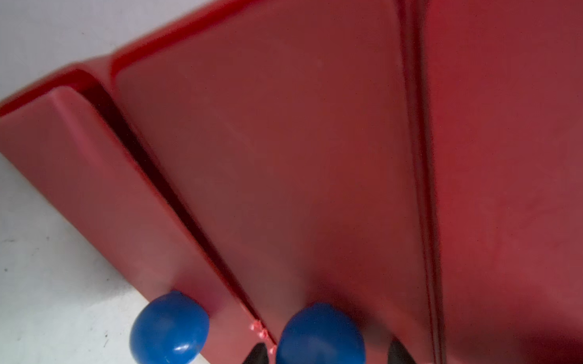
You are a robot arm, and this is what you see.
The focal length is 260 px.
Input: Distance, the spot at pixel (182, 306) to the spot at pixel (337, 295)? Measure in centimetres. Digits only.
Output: 7.1
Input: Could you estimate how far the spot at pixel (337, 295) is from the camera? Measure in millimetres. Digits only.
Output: 83
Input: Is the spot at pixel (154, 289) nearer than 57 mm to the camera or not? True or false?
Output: false
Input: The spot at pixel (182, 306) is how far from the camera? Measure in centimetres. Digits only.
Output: 11.6
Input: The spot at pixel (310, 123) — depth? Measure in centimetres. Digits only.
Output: 5.5
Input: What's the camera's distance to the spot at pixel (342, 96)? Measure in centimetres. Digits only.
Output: 5.0
